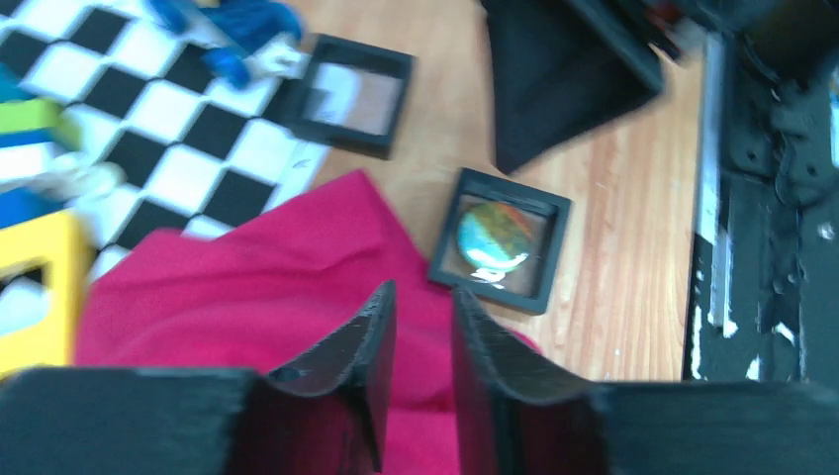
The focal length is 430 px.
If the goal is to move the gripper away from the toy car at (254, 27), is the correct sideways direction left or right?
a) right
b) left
a
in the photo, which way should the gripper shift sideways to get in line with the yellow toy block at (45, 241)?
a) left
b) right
a
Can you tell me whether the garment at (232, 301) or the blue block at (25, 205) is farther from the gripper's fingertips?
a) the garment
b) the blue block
b
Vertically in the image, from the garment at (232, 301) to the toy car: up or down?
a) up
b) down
a
